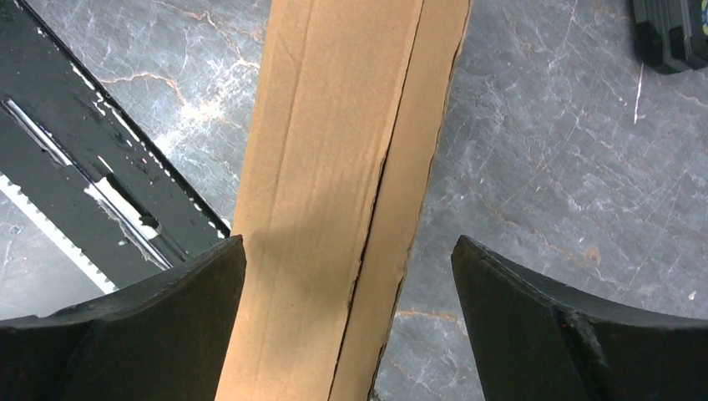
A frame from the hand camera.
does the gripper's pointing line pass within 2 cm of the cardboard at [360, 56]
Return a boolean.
False
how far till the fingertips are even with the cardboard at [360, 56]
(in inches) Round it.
2 in.
